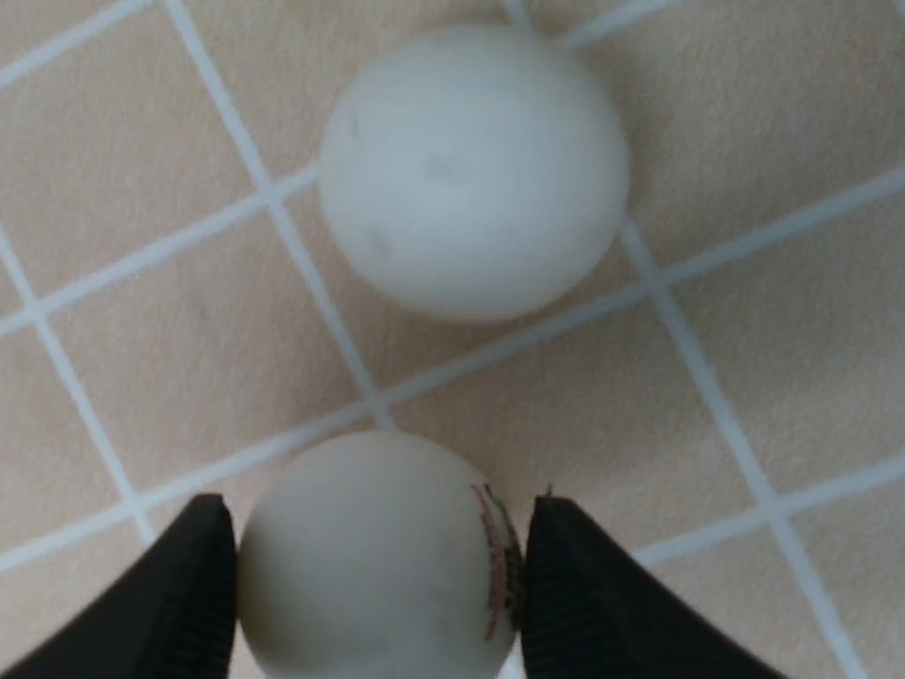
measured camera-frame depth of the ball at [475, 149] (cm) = 9.4
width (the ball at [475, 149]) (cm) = 3.6
